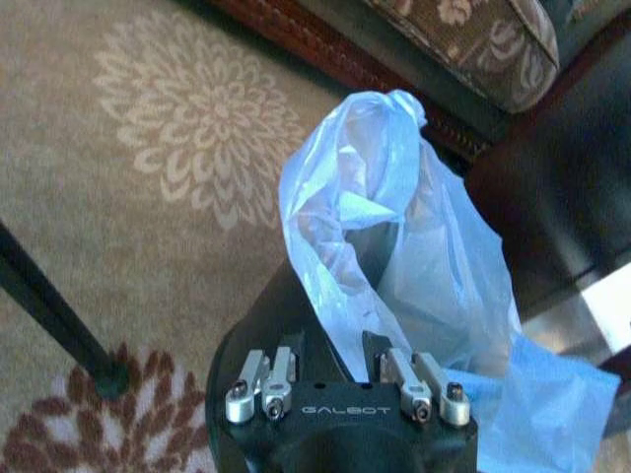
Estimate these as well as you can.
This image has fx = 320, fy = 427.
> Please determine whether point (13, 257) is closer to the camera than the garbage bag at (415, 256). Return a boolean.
true
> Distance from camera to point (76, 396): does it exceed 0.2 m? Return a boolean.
true
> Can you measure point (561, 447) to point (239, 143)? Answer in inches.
24.5 in
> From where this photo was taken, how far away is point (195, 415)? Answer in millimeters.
415 mm
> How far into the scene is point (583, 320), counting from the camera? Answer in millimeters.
1321 mm
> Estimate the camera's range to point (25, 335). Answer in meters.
0.350 m
